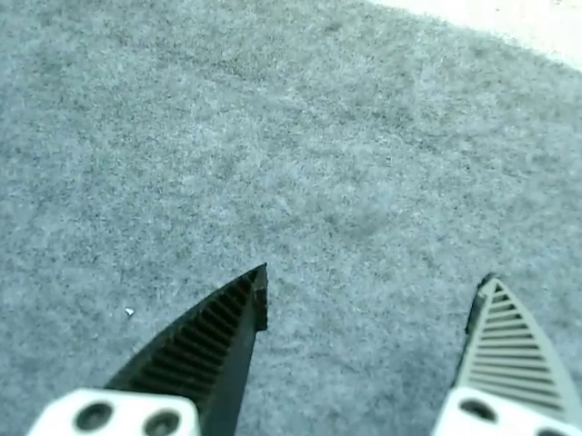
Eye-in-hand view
> Identify the one closer to the camera: point (532,421) or point (396,333). Tell me briefly.
Point (532,421) and point (396,333) differ in depth, and the closer of them is point (532,421).
> Find out if point (293,275) is farther than 6 centimetres from the camera
(Y/N)
Y
> How far from point (532,421) is point (539,239), in centimetres? Roughly is fine. Tell me briefly.
In the real scene, point (539,239) and point (532,421) are separated by 10 centimetres, point to point.
> Is point (82,279) less than 20 centimetres away from where the picture was taken? (Y/N)
Y
> How far from point (155,158) is point (284,187), in centimetres? Roughly is fine. Tell me briefly.
From point (284,187) to point (155,158) it is 5 centimetres.
